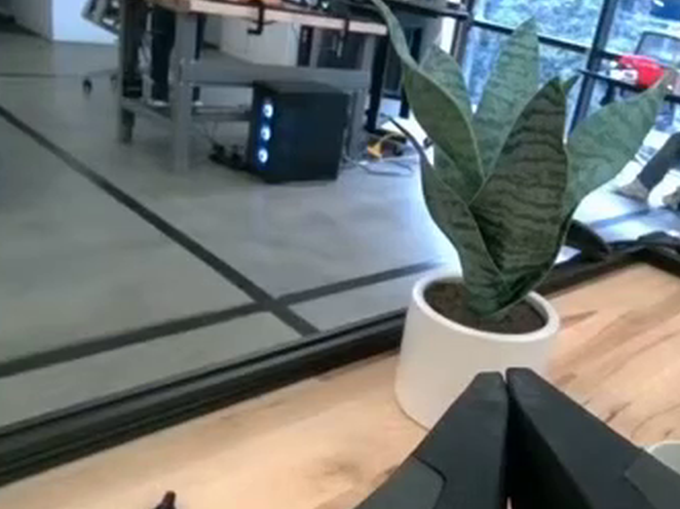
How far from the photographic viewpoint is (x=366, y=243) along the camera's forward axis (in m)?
2.883

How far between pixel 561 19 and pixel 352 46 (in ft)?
6.292

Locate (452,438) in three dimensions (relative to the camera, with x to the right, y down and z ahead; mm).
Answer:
(13, 22, 77)

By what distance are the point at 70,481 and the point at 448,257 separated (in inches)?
102.59

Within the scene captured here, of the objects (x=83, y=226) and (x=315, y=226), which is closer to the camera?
(x=83, y=226)

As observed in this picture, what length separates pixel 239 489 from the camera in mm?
339

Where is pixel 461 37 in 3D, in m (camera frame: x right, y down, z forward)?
(0.903, -1.591, 4.885)

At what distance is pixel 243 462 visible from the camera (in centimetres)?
35.9

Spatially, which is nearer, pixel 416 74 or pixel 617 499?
pixel 617 499

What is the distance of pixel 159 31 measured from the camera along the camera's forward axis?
3.468m

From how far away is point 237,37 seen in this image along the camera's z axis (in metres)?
3.501

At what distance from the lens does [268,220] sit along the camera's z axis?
9.654ft

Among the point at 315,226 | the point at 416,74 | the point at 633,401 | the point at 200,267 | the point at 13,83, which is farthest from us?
the point at 13,83

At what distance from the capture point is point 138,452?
35.8 cm

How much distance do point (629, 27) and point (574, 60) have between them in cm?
43.4

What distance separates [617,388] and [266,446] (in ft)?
0.888

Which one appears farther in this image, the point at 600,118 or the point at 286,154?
the point at 286,154

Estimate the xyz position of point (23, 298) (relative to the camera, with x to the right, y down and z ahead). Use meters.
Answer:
(-0.912, 0.134, 2.099)

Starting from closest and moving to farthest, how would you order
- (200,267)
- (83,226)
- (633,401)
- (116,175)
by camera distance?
(633,401) → (200,267) → (83,226) → (116,175)

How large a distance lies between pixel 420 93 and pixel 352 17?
11.033 ft

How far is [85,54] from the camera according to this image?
17.871 ft

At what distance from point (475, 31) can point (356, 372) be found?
5.122 meters

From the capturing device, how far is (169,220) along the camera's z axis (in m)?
2.791
